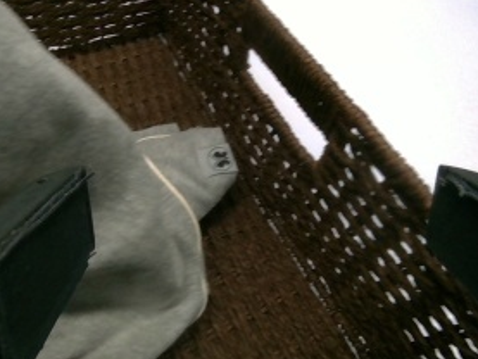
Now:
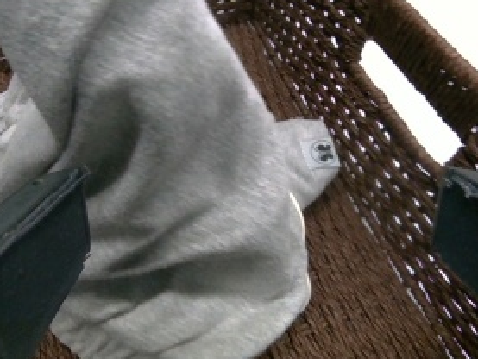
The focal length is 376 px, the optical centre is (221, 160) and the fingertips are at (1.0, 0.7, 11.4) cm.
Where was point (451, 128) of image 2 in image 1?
[316, 128]
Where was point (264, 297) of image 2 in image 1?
[158, 308]
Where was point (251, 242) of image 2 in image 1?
[118, 256]
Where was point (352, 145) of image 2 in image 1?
[252, 150]
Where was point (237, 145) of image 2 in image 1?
[89, 163]
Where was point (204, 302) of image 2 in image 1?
[87, 320]
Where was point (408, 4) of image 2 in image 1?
[270, 14]
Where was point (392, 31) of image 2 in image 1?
[261, 40]
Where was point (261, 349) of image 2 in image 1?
out of view
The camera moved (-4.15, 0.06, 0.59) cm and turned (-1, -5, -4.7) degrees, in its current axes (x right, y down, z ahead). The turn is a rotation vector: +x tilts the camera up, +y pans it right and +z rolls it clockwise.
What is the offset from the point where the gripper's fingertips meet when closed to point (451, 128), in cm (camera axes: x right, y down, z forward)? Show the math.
Same point in image 1: (316, 128)
Lens distortion: small
With the camera's turn undone = (316, 128) rotated by (1, 5, 4.7) degrees = (355, 130)
Disparity in x = 355 − 451 = -96 px
Pixels from centre = 355 − 221 = 134 px
Depth = (focal length × move right − pixels from centre × move ahead) ÷ disparity = (376 × (-4.15) − 134 × 0.59) ÷ (-96) = (-1560.4 − 79.06) ÷ (-96) = -1639.46 ÷ (-96) = 17.1 cm
Right of the camera = (x − centre x) × depth ÷ focal length = (451 − 221) × 17.1 ÷ 376 = 10.5 cm
Down from the camera = (y − centre y) × depth ÷ focal length = (128 − 160) × 17.1 ÷ 376 = -1.5 cm
From the fingertips = (right, down, depth) − fingertips = (10.5, -1.5, 17.1) − (1.0, 0.7, 11.4) = (9.5, -2.2, 5.7) cm
Is that point where the fingertips would close? no
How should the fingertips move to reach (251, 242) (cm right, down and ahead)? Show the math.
Same point in image 1: (118, 256)
Lens distortion: small
With the camera's turn undone = (118, 256) rotated by (1, 5, 4.7) degrees = (146, 240)
Disparity in x = 146 − 251 = -105 px
Pixels from centre = 146 − 221 = -75 px
Depth = (focal length × move right − pixels from centre × move ahead) ÷ disparity = (376 × (-4.15) − (-75) × 0.59) ÷ (-105) = (-1560.4 − (-44.25)) ÷ (-105) = -1516.15 ÷ (-105) = 14.4 cm
Right of the camera = (x − centre x) × depth ÷ focal length = (251 − 221) × 14.4 ÷ 376 = 1.1 cm
Down from the camera = (y − centre y) × depth ÷ focal length = (242 − 160) × 14.4 ÷ 376 = 3.1 cm
From the fingertips = (right, down, depth) − fingertips = (1.1, 3.1, 14.4) − (1.0, 0.7, 11.4) = (0.1, 2.4, 3.0) cm
Is that point where the fingertips would close? no
